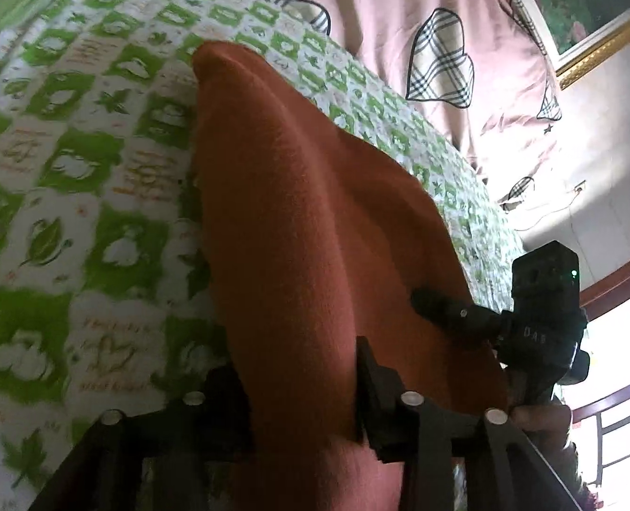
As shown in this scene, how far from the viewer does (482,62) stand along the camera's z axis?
0.399 m

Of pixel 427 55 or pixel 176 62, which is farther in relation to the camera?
pixel 427 55

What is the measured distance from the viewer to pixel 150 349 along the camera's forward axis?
103 millimetres

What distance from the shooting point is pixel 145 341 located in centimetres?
10.2

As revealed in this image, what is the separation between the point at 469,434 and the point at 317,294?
0.223 feet

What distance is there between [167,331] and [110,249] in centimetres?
4.6

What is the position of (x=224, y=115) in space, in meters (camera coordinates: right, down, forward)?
(-0.039, -0.062, 0.112)

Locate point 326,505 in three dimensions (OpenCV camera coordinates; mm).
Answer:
(5, 80, 67)

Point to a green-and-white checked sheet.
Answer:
(51, 189)

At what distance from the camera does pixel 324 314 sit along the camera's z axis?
0.305ft

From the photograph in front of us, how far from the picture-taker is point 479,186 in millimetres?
624

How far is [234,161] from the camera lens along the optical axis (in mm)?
105

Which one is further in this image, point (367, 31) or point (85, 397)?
point (367, 31)

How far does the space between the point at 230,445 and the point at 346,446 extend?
0.037 meters

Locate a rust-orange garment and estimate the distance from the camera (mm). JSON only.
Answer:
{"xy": [309, 236], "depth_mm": 100}

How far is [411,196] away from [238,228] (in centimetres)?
17.0

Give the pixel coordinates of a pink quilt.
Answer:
(379, 16)

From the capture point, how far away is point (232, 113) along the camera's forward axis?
0.365 feet

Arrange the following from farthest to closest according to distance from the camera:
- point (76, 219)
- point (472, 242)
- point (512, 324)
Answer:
point (472, 242)
point (512, 324)
point (76, 219)

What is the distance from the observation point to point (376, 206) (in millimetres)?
217
